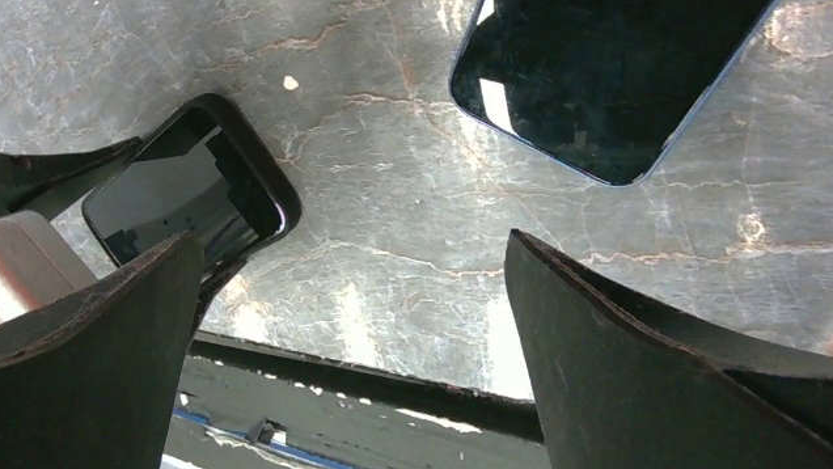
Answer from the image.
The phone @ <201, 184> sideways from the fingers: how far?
I'd say 7.3 cm left.
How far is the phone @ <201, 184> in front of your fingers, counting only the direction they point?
The phone @ <201, 184>: 8.9 cm.
